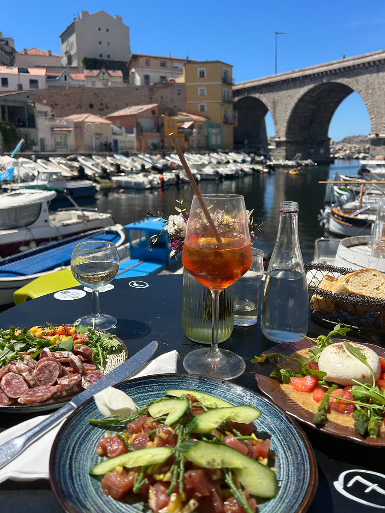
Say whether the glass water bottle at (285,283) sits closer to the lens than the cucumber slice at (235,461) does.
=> no
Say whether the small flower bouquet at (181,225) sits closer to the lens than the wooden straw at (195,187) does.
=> no
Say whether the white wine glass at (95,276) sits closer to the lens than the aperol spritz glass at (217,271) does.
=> no
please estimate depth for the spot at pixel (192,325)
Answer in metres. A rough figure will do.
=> ~0.83 metres
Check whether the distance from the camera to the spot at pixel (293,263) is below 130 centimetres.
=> yes
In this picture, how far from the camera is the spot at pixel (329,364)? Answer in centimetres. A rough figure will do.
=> ~67 centimetres
